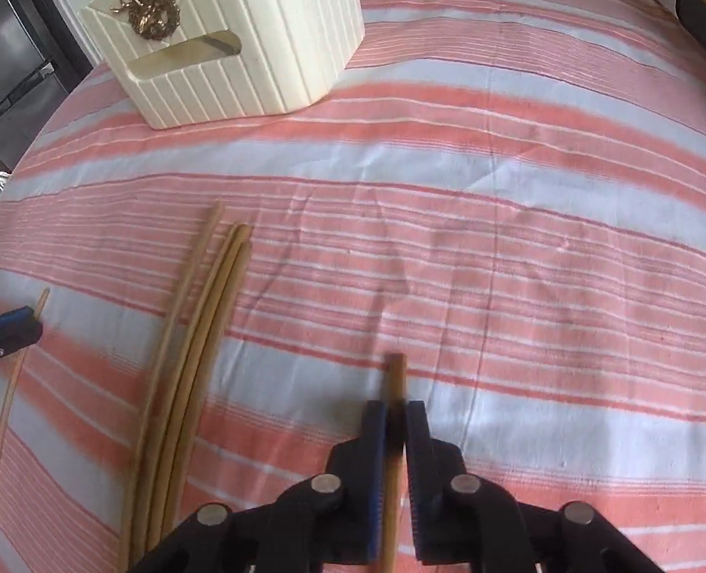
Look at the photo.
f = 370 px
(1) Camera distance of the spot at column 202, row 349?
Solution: Looks like 5.7 inches.
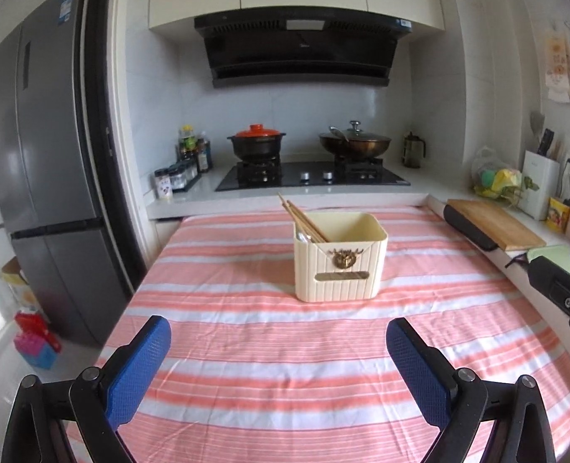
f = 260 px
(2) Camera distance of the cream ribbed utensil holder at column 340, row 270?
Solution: Looks like 16.9 inches.
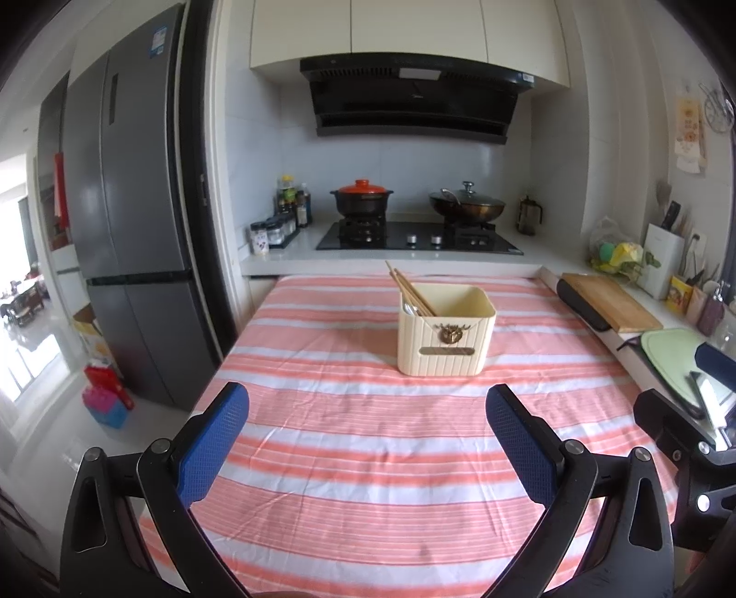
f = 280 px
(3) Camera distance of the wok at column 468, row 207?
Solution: Looks like 36.9 inches.
